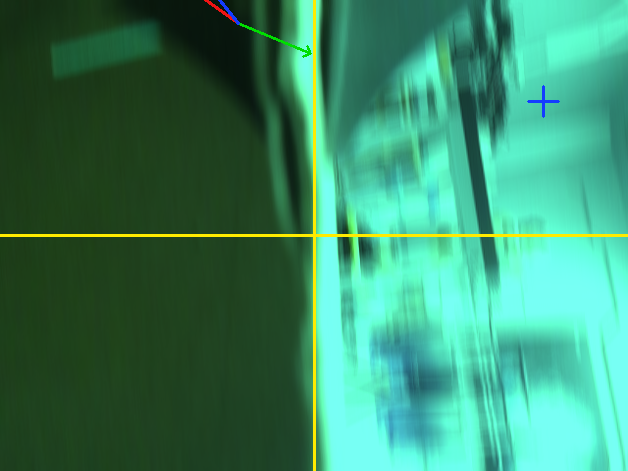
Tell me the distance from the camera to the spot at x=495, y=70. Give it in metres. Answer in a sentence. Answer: In this image, the depth of the spot at x=495, y=70 is roughly 2.27 meters.
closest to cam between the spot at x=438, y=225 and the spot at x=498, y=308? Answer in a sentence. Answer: Of the spot at x=438, y=225 and the spot at x=498, y=308, the shallower in depth is the spot at x=498, y=308.
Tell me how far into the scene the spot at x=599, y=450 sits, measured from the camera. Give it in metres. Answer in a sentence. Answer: Seen from the camera, the spot at x=599, y=450 lies at a depth of 4.13 meters.
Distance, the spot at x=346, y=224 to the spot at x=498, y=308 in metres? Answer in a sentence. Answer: The vector from the spot at x=346, y=224 to the spot at x=498, y=308 has a length of 1.78 meters.
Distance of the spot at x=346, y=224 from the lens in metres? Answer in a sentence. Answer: The camera's distance to the spot at x=346, y=224 comes out to 4.58 meters.
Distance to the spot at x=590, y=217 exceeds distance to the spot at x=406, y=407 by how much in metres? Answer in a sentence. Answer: Along the optical axis, the spot at x=590, y=217 is offset behind the spot at x=406, y=407 by 2.20 meters.
